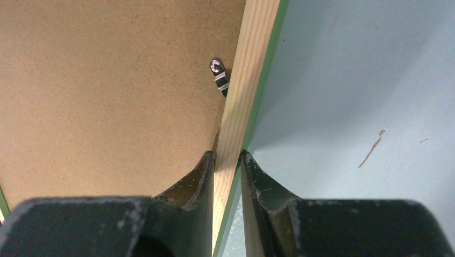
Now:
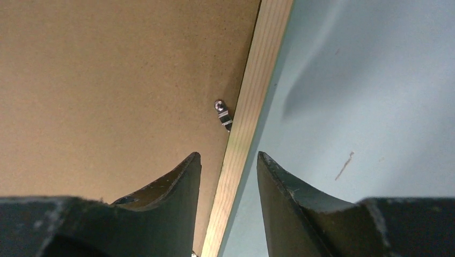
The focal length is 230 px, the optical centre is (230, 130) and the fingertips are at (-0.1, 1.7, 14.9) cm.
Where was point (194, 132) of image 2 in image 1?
[188, 100]
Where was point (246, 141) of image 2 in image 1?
[244, 109]
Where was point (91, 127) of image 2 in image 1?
[84, 96]
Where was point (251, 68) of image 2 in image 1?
[252, 13]
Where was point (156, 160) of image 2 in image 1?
[149, 136]
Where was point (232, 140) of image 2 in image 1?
[228, 109]
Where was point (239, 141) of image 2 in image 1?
[236, 110]
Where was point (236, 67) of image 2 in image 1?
[235, 15]
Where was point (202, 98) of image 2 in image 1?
[196, 57]
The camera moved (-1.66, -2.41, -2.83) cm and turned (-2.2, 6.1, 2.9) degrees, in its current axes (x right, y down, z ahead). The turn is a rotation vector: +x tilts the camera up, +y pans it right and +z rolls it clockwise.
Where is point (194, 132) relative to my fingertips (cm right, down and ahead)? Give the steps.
In image 1: (188, 100)
Lens distortion: small
Corrected for the turn = (188, 100) rotated by (2.2, -6.1, -2.9) degrees = (160, 93)
Disparity in y = 93 - 132 = -39 px
Pixels from centre = 93 - 130 = -37 px
Depth = (focal length * move down - pixels from centre * move ahead) / disparity = (230 * (-2.41) - (-37) * (-2.83)) / (-39) = (-554.3 - 104.71) / (-39) = -659.01 / (-39) = 16.9 cm
Right of the camera = (x - centre x) * depth / focal length = (194 - 230) * 16.9 / 230 = -2.6 cm
Down from the camera = (y - centre y) * depth / focal length = (132 - 130) * 16.9 / 230 = 0.1 cm
From the fingertips = (right, down, depth) - fingertips = (-2.6, 0.1, 16.9) - (-0.1, 1.7, 14.9) = (-2.5, -1.6, 2.0) cm
Would the fingertips close on that exact spot? no
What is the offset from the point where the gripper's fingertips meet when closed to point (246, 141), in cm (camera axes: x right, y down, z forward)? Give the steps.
In image 1: (244, 109)
Lens distortion: small
Corrected for the turn = (244, 109) rotated by (2.2, -6.1, -2.9) degrees = (218, 100)
Disparity in y = 100 - 141 = -41 px
Pixels from centre = 100 - 130 = -30 px
Depth = (focal length * move down - pixels from centre * move ahead) / disparity = (230 * (-2.41) - (-30) * (-2.83)) / (-41) = (-554.3 - 84.9) / (-41) = -639.2 / (-41) = 15.6 cm
Right of the camera = (x - centre x) * depth / focal length = (246 - 230) * 15.6 / 230 = 1.1 cm
Down from the camera = (y - centre y) * depth / focal length = (141 - 130) * 15.6 / 230 = 0.7 cm
From the fingertips = (right, down, depth) - fingertips = (1.1, 0.7, 15.6) - (-0.1, 1.7, 14.9) = (1.2, -1.0, 0.7) cm
Would the fingertips close on that exact spot? maybe
